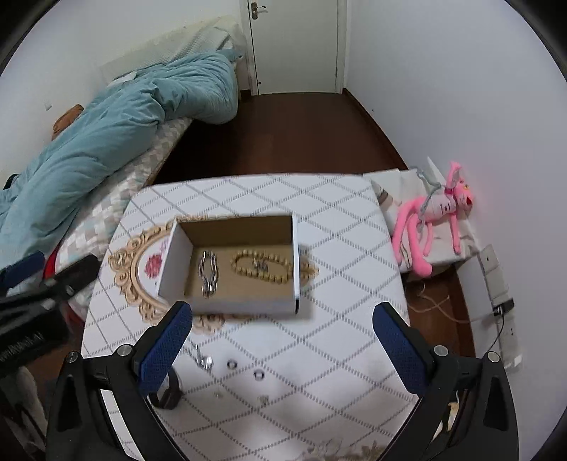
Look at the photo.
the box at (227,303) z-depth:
247 millimeters.
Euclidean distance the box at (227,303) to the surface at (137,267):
226 millimeters.
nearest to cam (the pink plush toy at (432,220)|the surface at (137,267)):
The surface at (137,267).
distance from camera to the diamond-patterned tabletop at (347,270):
323 millimeters.
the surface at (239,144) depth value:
1317 millimeters.
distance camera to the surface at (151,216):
409 millimeters.
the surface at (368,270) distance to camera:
320 millimeters.
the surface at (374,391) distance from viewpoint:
220 millimeters.
